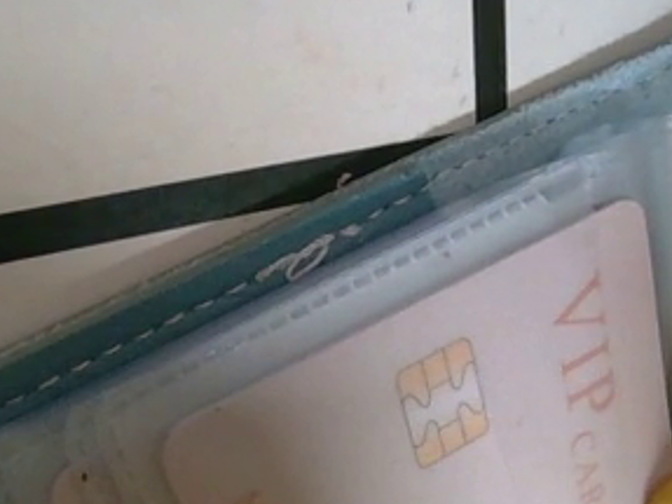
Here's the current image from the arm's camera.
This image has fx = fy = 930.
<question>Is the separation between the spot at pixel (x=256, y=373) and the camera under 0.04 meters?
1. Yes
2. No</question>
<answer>2. No</answer>
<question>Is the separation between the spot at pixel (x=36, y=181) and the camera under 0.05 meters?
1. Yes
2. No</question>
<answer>2. No</answer>
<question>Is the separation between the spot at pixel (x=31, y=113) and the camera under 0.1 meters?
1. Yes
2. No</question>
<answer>1. Yes</answer>
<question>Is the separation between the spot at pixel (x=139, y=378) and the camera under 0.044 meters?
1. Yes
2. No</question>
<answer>2. No</answer>
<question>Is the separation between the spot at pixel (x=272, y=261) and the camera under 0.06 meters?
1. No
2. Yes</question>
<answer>1. No</answer>
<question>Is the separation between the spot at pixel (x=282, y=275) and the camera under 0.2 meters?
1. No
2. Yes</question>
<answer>2. Yes</answer>
